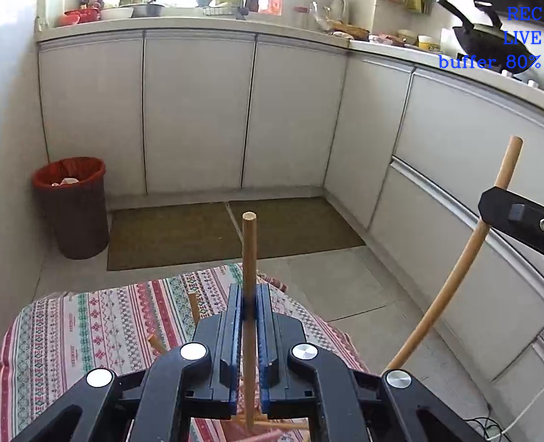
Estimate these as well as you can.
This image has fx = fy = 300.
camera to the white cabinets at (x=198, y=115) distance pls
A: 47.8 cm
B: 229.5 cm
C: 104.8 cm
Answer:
C: 104.8 cm
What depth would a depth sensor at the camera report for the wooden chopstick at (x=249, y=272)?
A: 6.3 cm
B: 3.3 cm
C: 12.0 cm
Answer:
C: 12.0 cm
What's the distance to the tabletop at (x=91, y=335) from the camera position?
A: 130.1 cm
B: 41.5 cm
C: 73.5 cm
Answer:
B: 41.5 cm
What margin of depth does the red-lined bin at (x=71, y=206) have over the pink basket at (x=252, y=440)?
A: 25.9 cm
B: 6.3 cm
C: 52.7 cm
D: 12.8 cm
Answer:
C: 52.7 cm
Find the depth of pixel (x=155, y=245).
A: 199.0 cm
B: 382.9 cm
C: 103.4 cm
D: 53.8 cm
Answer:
C: 103.4 cm
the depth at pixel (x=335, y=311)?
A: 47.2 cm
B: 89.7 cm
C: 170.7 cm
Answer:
B: 89.7 cm
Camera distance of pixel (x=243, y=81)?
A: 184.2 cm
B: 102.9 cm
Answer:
B: 102.9 cm
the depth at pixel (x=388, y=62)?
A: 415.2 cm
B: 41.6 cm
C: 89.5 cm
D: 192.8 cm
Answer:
C: 89.5 cm
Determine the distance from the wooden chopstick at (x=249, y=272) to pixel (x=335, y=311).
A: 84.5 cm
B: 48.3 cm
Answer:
A: 84.5 cm
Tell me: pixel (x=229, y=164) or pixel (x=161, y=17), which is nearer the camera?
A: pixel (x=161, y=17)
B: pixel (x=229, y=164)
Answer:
A: pixel (x=161, y=17)
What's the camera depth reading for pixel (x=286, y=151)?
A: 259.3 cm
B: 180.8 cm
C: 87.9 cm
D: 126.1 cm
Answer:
D: 126.1 cm
